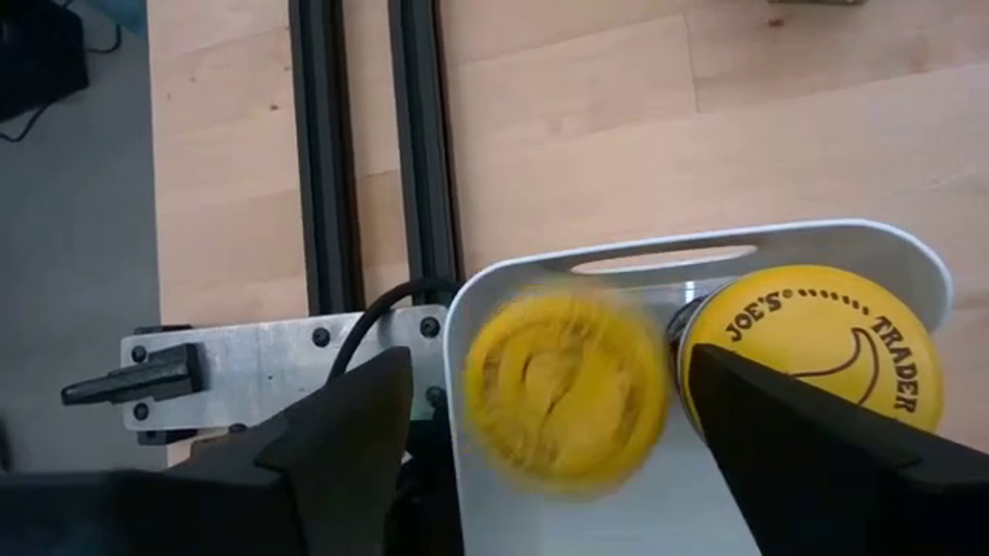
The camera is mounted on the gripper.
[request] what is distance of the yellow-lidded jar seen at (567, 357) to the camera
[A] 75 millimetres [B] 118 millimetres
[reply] B
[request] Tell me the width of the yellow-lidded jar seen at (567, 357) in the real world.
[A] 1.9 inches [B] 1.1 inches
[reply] A
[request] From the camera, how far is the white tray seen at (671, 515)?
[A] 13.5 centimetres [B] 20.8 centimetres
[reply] B
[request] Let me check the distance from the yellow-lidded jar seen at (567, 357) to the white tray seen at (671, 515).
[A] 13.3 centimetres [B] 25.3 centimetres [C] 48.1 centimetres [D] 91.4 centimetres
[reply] A
